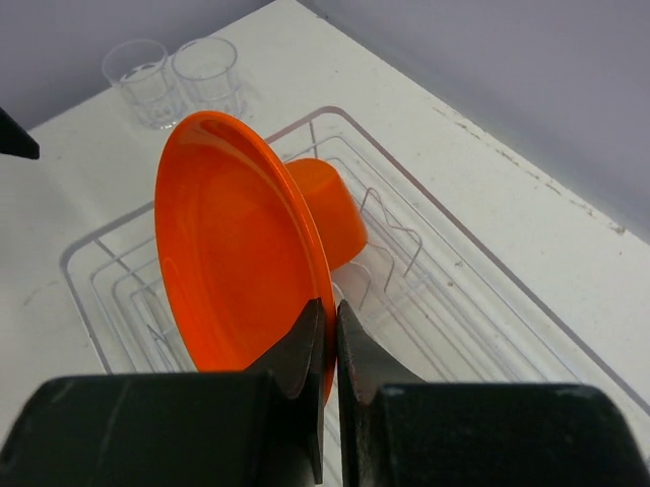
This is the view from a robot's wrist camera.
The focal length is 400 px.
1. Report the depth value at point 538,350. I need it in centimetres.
40.0
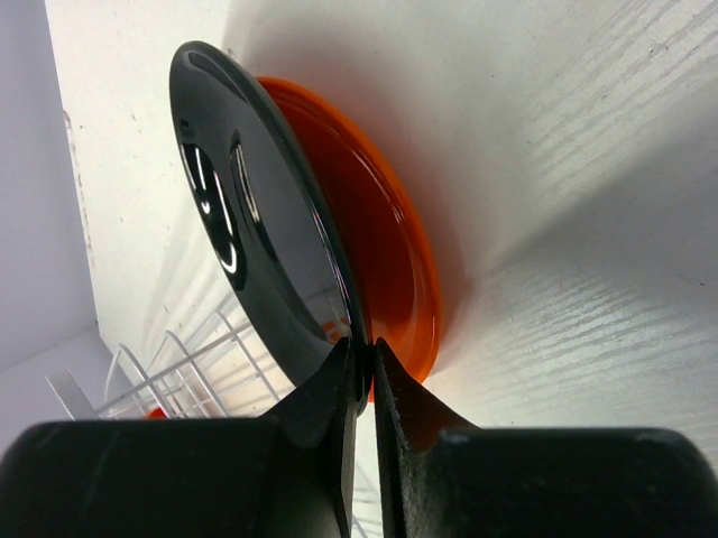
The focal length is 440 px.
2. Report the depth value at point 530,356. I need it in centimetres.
15.2
